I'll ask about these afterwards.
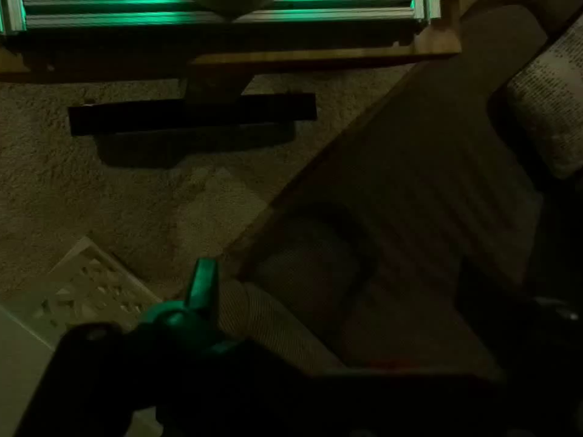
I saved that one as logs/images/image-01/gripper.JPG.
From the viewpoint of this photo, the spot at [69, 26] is 41.4 centimetres away.
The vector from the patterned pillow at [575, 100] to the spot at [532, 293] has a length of 41.5 centimetres.
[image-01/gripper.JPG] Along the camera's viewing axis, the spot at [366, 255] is 92.4 centimetres out.
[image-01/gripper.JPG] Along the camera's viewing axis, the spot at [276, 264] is 88.9 centimetres out.
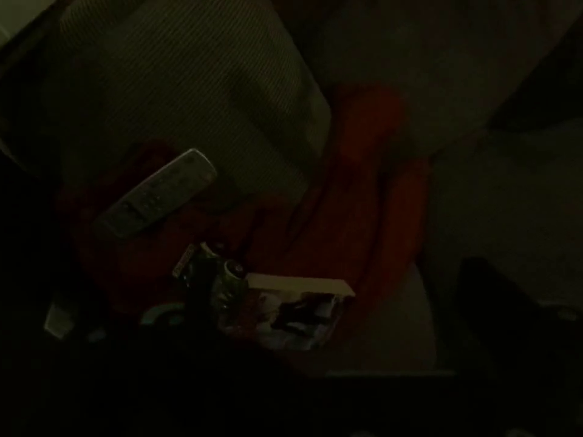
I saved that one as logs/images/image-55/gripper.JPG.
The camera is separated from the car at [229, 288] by 49.1 centimetres.
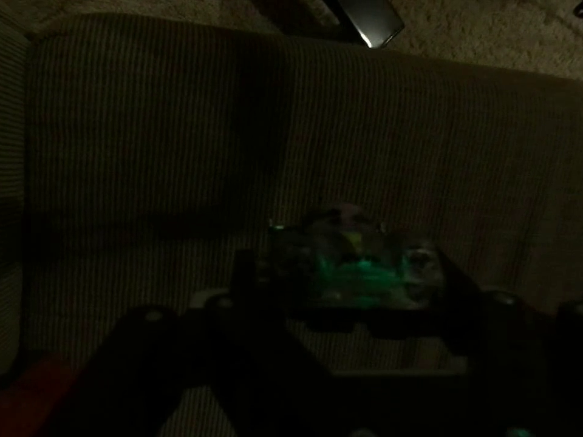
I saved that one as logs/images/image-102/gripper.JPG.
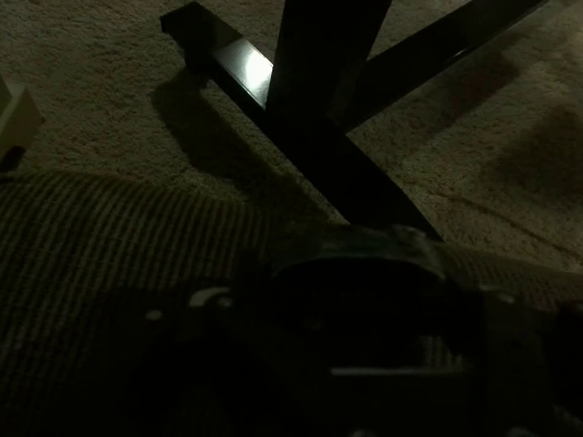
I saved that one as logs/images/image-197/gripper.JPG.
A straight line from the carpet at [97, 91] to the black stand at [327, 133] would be 44.5 centimetres long.
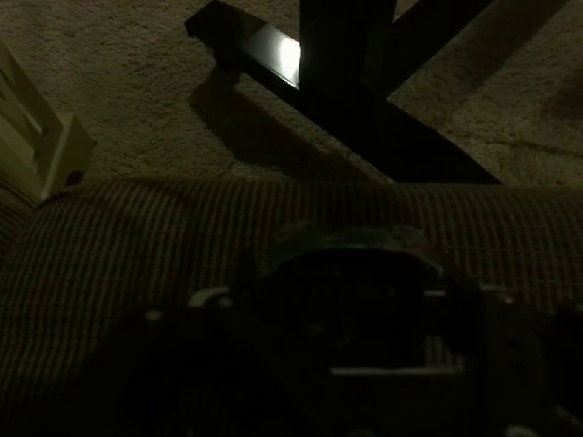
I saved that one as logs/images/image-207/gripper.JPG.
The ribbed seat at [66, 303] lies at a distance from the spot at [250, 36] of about 67.8 centimetres.
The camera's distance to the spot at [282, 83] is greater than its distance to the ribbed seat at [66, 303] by 52.9 centimetres.
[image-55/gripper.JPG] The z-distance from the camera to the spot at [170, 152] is 47.0 centimetres.
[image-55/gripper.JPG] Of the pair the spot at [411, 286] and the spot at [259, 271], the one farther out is the spot at [411, 286].
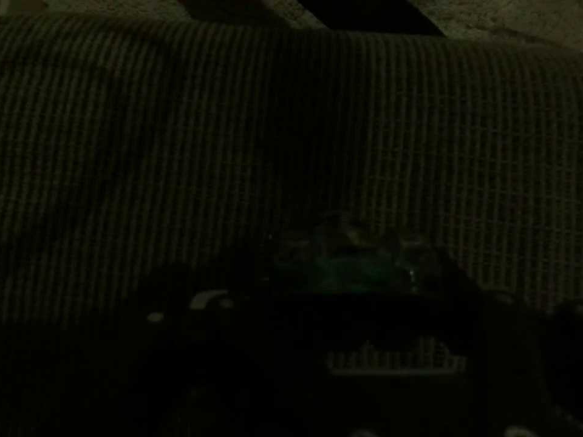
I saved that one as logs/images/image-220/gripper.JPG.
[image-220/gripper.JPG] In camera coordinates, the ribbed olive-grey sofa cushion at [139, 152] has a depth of 21.8 centimetres.
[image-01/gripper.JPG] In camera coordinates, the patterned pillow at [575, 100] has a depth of 91.2 centimetres.
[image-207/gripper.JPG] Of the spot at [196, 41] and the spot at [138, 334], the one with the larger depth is the spot at [196, 41].
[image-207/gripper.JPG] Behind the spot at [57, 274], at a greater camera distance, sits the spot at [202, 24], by 57.9 centimetres.
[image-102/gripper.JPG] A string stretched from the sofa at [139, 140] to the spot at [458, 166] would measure 31.1 centimetres.
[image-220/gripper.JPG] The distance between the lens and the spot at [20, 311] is 20.5 centimetres.
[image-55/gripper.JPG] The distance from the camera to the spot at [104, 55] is 45.0 centimetres.
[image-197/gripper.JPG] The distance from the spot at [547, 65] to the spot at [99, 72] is 96.1 centimetres.
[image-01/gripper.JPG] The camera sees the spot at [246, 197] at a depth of 126.9 centimetres.
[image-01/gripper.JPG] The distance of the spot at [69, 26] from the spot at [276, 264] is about 58.0 centimetres.
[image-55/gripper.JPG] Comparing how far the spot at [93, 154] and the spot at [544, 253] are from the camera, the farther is the spot at [544, 253].
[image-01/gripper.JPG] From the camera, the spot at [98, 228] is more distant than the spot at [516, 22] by 20.1 centimetres.
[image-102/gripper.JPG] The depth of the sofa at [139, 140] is 39.0 centimetres.
